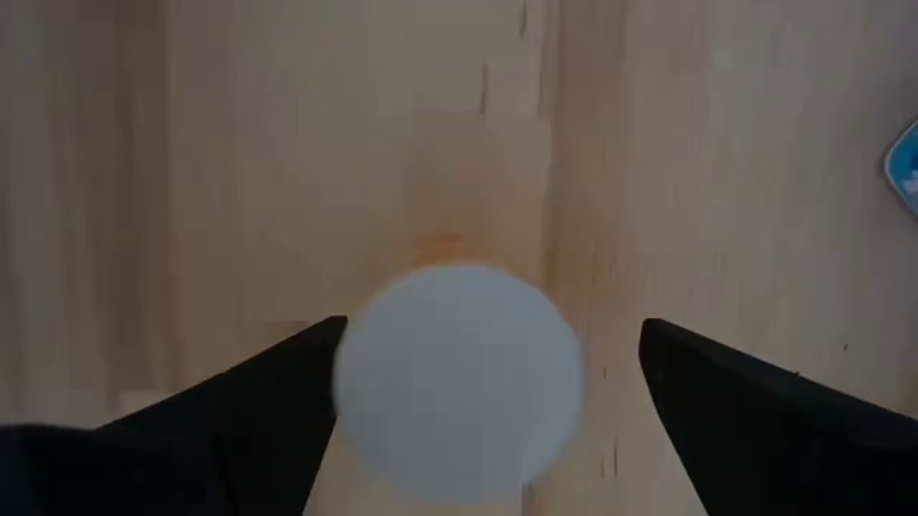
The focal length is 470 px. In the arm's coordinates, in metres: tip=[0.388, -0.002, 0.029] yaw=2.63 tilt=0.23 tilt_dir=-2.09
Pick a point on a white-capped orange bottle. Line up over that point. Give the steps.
White-capped orange bottle: pixel (459, 380)
Going straight down, the gripper lands at: (505, 344)
Gap right in the picture ~ -0.011 m
Gap up in the picture ~ 0.003 m
Picture right, in the arm's axes = (cos(yaw), sin(yaw)) = (cos(2.63), sin(2.63)) = (-0.872, 0.490)
Picture up, in the arm's axes = (-sin(yaw), cos(yaw)) = (-0.490, -0.872)
Move = gap right * picture right + gap up * picture up = -0.011 * (-0.872, 0.490) + 0.003 * (-0.490, -0.872) = (0.008, -0.008) m
New position = tip + move = (0.388, -0.002) + (0.008, -0.008) = (0.396, -0.010) m
Length of the move = sqrt(0.008**2 + (-0.008)**2) = 0.011 m
Lined up already (within 0.02 m)? 0.011 < 0.02, so yes
